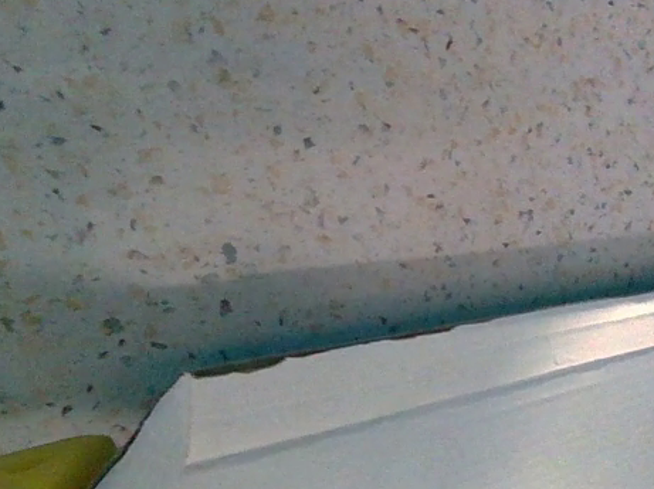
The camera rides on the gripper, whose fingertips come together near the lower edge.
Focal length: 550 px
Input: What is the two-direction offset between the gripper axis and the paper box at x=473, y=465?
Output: Right by 2.4 cm / down by 5.5 cm.
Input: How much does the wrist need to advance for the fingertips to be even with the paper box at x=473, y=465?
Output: Approx. 5.3 cm.
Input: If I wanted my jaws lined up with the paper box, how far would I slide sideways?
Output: Right by 2.4 cm.
